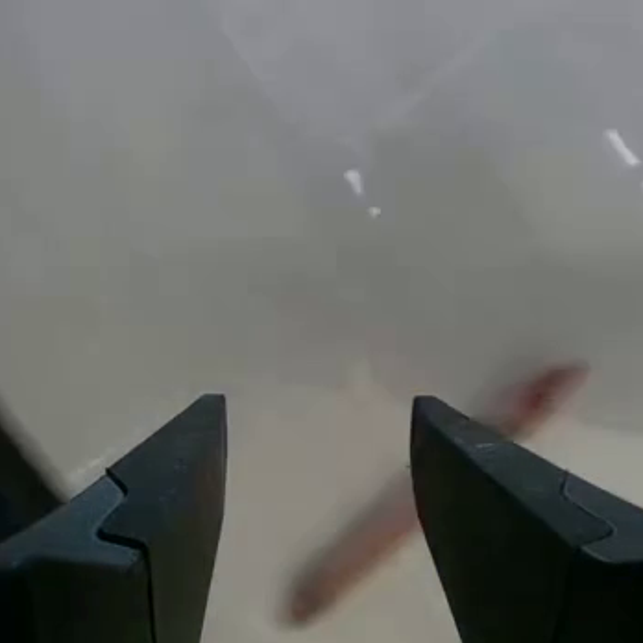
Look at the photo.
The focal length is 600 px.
Please report the left/right offset of the brownish crayon at (372, 534) from the gripper.
0.013 m right
What's the approach-axis offset to the brownish crayon at (372, 534) from the fingertips?
0.023 m
